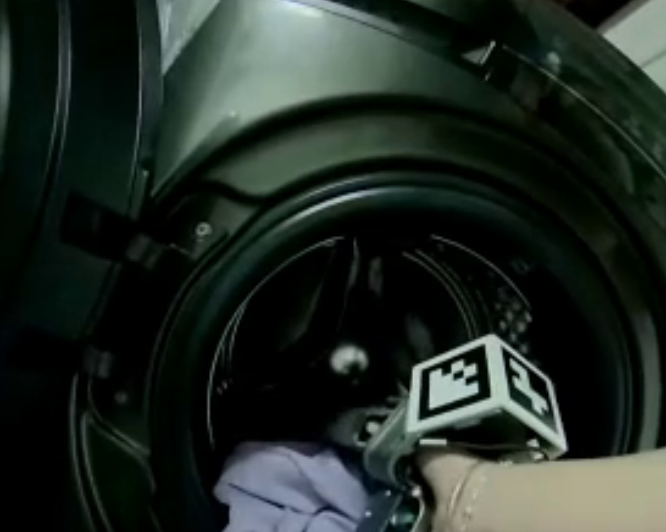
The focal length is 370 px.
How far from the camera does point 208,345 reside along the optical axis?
0.240 metres

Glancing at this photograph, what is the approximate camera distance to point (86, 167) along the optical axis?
16.7 centimetres

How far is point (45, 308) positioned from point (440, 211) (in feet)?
0.815

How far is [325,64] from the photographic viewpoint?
0.254 m

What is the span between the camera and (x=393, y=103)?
0.251 meters

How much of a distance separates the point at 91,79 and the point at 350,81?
15.5 cm

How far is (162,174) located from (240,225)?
6.4 cm

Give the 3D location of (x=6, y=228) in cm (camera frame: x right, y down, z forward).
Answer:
(-14.9, -2.9, 13.9)

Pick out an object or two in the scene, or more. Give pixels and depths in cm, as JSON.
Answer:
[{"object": "washing machine drum", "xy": [298, 333], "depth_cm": 66.2}]

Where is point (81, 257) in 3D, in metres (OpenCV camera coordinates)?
(-0.133, -0.012, 0.176)

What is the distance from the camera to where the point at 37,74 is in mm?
137

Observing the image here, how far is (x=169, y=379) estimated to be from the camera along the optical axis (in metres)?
0.233

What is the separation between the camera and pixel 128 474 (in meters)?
0.219

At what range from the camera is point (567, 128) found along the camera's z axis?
0.253 metres

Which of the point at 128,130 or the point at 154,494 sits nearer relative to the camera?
the point at 128,130

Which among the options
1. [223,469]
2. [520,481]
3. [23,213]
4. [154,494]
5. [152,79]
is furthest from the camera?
[223,469]

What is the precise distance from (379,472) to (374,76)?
0.264m

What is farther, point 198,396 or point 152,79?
point 198,396
